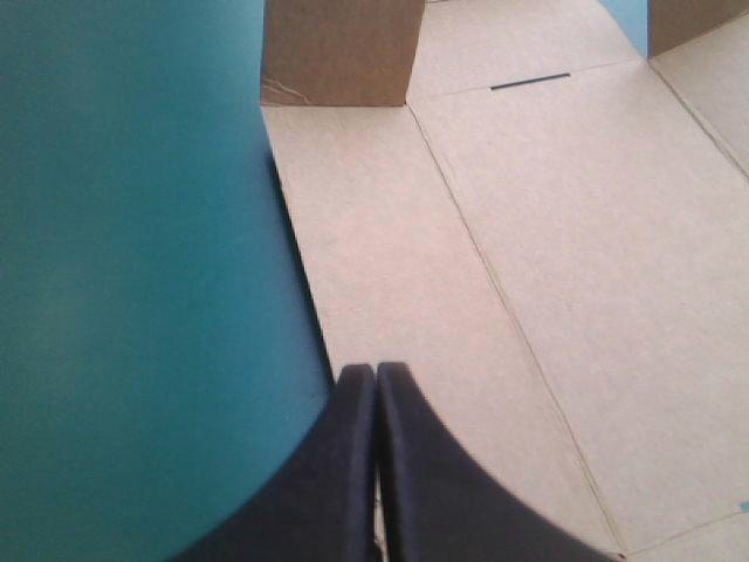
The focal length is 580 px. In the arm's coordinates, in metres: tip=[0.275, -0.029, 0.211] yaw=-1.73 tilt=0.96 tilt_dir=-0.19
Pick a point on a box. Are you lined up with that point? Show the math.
Box: pixel (528, 235)
Where the gripper would land, going straight down: (363, 515)
Error right in the picture ≈ 0.085 m
Error up in the picture ≈ 0.128 m
Picture right, in the arm's axes = (cos(yaw), sin(yaw)) = (cos(-1.73), sin(-1.73)) = (-0.159, -0.987)
Picture up, in the arm's axes = (-sin(yaw), cos(yaw)) = (0.987, -0.159)
Move = error right × picture right + error up × picture up = 0.085 × (-0.159, -0.987) + 0.128 × (0.987, -0.159) = (0.113, -0.104) m
New position = tip + move = (0.275, -0.029) + (0.113, -0.104) = (0.388, -0.133) m
Distance to move = √(0.113² + (-0.104)²) = 0.154 m
Lined up (within 0.02 m)? 0.154 ≥ 0.02, so no
